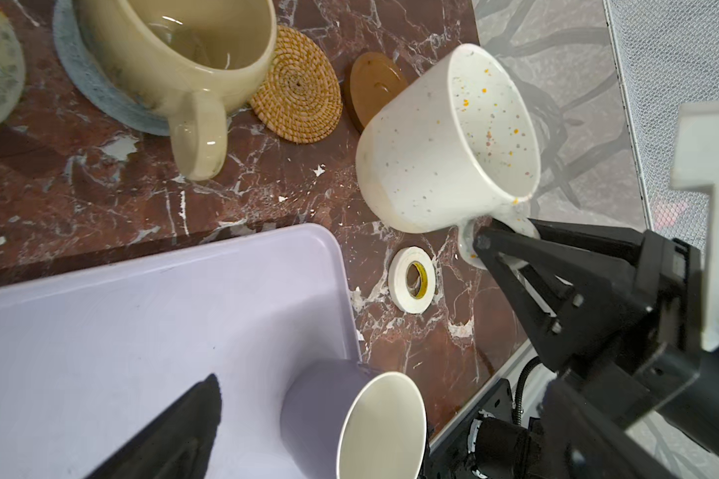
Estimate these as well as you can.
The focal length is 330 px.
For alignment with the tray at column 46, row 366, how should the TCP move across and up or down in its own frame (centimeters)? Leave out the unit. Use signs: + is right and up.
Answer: [-18.5, -6.9]
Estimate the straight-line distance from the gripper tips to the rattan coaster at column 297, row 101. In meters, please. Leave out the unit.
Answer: 0.282
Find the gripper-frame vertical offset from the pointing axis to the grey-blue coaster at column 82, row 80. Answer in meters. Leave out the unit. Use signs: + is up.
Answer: 0.062
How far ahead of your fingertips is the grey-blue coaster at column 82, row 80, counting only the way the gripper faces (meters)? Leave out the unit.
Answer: 0.163
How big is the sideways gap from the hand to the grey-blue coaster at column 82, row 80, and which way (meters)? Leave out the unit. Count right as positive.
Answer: -0.185
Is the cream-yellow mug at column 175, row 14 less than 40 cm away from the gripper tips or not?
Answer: Yes
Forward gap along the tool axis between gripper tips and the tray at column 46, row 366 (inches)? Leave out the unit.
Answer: 2.8
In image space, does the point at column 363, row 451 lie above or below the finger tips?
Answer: Below
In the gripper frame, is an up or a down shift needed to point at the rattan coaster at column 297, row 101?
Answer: up
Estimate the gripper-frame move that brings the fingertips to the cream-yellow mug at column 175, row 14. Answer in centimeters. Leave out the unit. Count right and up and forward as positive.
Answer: [-14.1, 9.7, 20.8]
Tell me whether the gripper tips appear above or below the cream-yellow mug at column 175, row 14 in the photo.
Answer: Below
